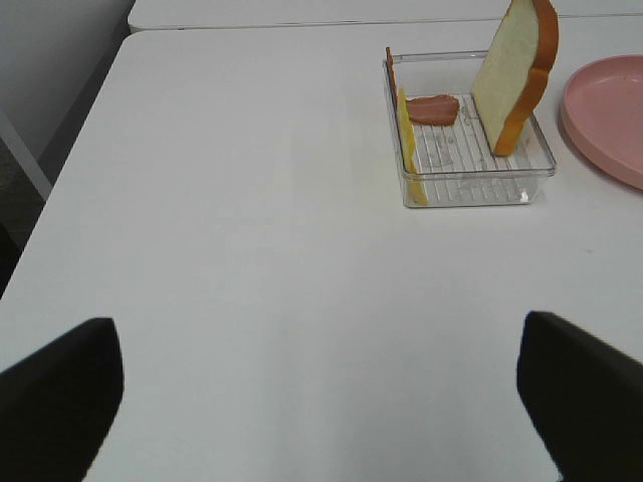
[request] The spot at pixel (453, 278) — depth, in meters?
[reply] 0.417 m
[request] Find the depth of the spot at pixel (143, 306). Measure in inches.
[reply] 16.1 in
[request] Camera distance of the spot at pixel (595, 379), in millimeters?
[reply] 93 mm
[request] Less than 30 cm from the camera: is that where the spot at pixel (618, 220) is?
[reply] no
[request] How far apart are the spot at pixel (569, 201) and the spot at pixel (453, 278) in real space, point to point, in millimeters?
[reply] 149 mm
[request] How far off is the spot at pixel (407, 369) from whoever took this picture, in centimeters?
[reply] 36.7 cm
